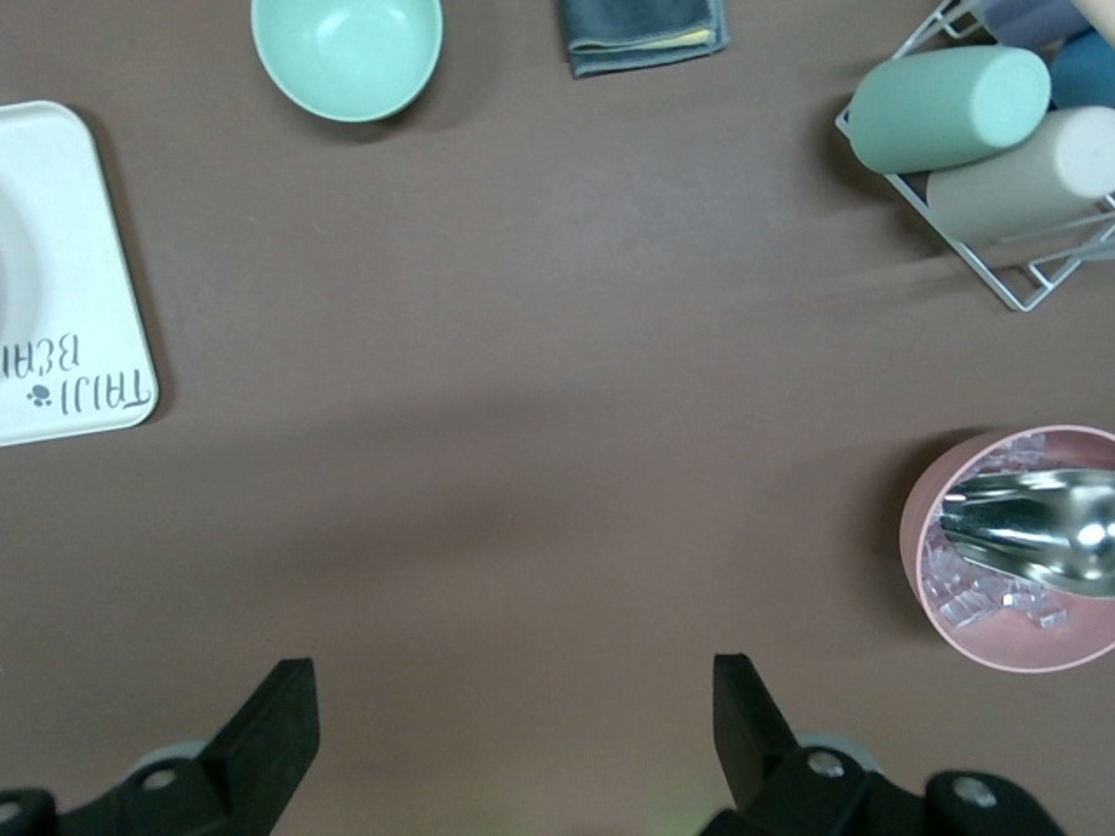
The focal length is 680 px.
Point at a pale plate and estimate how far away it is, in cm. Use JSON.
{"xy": [75, 357], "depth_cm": 57.5}
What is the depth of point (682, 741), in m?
0.637
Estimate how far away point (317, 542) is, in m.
0.605
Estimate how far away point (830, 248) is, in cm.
55.4
